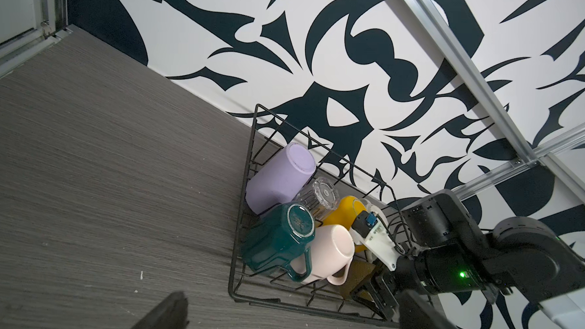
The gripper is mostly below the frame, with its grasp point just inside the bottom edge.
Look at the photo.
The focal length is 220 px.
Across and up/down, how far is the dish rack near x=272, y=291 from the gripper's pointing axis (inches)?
1.1 to the left, 9.6 down

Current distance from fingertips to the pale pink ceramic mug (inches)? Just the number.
10.1

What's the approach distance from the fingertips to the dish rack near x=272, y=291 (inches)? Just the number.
7.8

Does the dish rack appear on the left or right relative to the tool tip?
left

